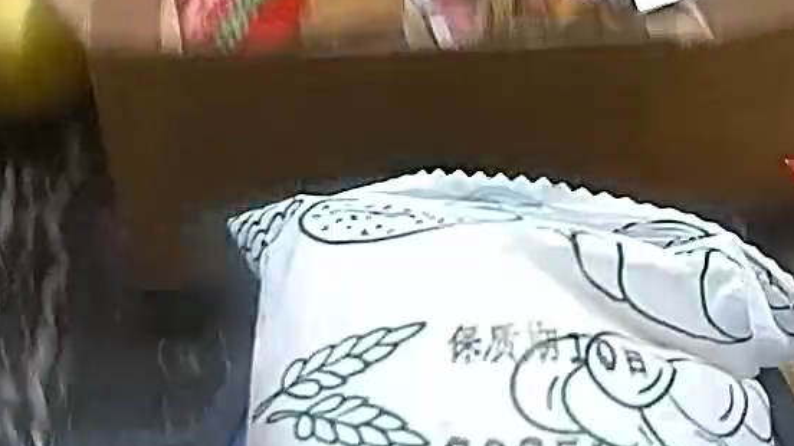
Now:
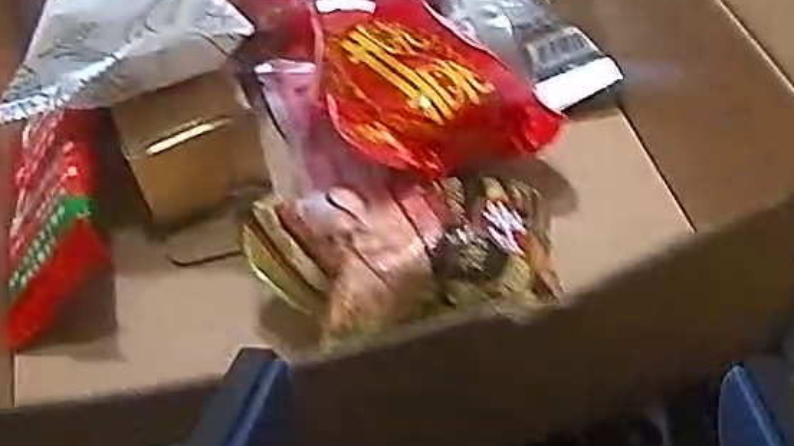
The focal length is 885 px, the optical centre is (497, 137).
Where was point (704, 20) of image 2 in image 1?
out of view
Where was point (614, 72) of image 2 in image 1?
out of view
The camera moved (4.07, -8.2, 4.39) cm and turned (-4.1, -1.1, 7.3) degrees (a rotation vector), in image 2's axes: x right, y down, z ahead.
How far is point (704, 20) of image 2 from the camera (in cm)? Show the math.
In image 1: out of view, so can't triangulate
Estimated depth ≈ 25.1 cm
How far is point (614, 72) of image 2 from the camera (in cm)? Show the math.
In image 1: out of view, so can't triangulate
Estimated depth ≈ 32.4 cm
